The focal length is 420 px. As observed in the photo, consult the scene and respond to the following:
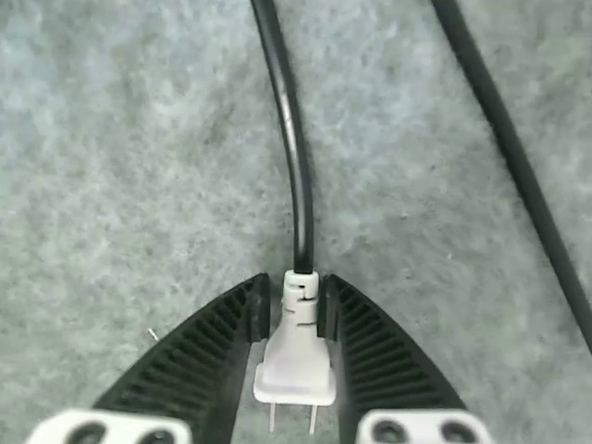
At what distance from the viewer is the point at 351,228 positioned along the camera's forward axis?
0.13 meters

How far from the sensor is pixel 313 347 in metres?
0.13

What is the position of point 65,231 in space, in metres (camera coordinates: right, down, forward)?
(-0.066, 0.004, 0.123)

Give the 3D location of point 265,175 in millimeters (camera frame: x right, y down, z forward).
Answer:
(-8, -13, 126)

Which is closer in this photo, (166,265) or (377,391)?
(377,391)

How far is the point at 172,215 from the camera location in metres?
0.13

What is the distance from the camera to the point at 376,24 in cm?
11.9

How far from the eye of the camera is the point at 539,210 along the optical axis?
14.0cm

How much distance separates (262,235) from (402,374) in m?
0.06

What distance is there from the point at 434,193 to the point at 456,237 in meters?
0.02

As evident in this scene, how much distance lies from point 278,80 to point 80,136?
57mm

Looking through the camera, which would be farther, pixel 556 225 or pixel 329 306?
pixel 556 225

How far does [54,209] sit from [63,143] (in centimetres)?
1.9

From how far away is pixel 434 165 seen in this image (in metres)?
0.13

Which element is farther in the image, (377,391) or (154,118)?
(154,118)

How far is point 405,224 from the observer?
135 mm

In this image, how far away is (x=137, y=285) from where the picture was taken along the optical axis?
0.13 m

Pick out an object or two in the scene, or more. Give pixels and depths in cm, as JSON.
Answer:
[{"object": "grey mat", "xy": [111, 139], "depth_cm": 11.9}, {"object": "white plug", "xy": [294, 356], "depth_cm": 12.8}]
